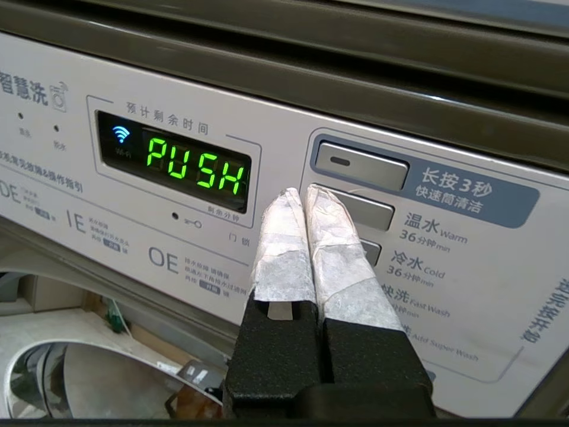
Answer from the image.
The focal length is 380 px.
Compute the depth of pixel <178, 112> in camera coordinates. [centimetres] Approximately 15 cm.
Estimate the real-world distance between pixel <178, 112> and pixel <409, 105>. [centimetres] 8 cm or so.
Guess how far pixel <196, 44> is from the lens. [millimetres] Depth: 133 mm.
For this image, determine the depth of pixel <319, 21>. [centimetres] Around 11 cm.
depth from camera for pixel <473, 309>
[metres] Around 0.14 m.
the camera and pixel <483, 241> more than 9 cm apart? Yes.
